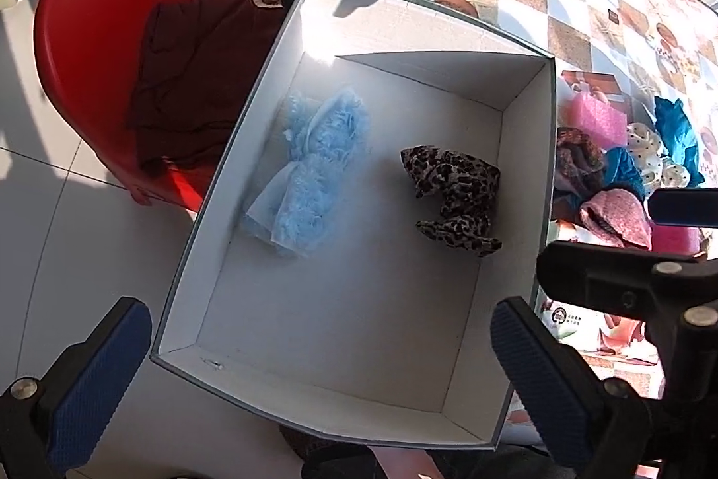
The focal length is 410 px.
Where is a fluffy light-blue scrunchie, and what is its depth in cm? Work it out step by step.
Position in the image: (311, 171)
Edges: (278, 251), (342, 90)
Size in the image = sqrt((342 - 278)**2 + (251 - 90)**2) = 173 px
Actual size ~ 13.1 cm
Depth = focal length * actual size / size in the image = 410 * 13.1 / 173 = 31.0 cm
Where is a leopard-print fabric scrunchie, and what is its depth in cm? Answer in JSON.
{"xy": [456, 197], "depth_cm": 28.4}
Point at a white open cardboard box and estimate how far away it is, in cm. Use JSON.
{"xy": [522, 158], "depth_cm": 29.1}
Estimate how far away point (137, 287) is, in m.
0.84
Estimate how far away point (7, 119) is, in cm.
93.1
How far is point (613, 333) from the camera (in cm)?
24.2
